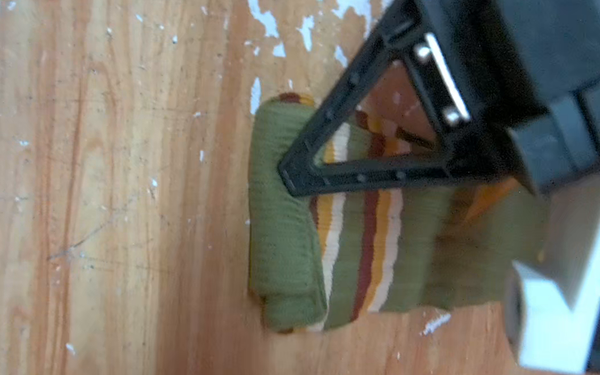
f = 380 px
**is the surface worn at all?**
Yes, scratched and chipped.

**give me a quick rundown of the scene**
A green piece of fabric with white, yellow and dark red stripes lies folded on a wood-grain surface. The surface is scratched, with pale chipped patches. A black gripper finger with a triangular opening reaches over the fabric from the right.

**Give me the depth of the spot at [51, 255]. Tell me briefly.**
Depth: 124 mm.

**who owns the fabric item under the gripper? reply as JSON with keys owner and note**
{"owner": null, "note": "can't tell who owns it from a photo"}

